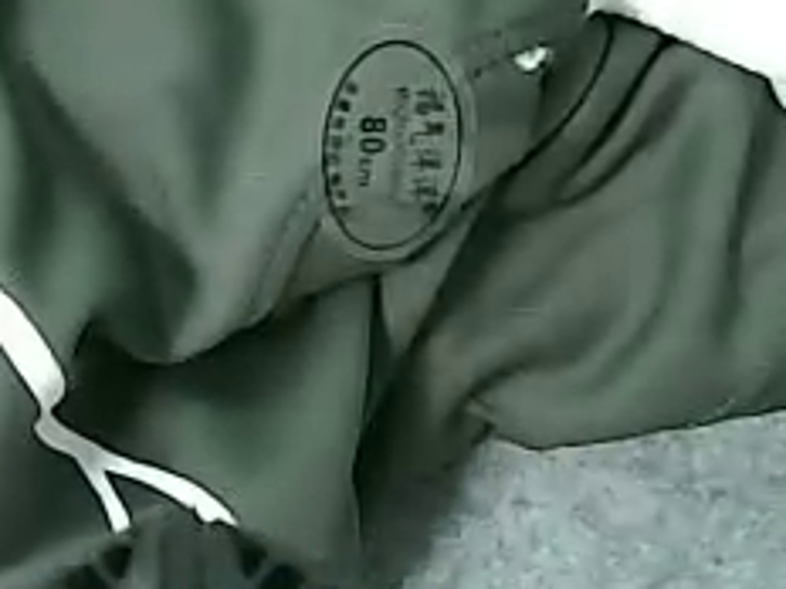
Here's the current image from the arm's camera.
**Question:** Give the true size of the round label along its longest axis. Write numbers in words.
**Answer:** three centimetres

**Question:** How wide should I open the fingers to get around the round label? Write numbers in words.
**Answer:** two centimetres

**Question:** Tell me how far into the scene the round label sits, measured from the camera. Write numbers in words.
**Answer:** twenty-three centimetres

